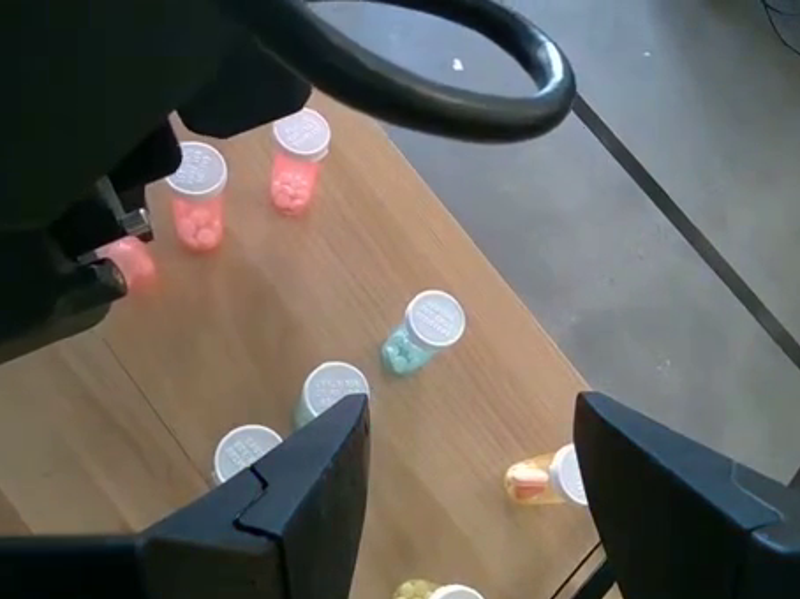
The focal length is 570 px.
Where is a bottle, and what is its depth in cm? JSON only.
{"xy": [429, 332], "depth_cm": 25.2}
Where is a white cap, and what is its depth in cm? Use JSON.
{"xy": [300, 129], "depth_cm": 26.7}
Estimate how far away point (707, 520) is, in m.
0.065
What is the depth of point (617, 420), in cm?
9.1
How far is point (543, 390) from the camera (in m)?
0.333
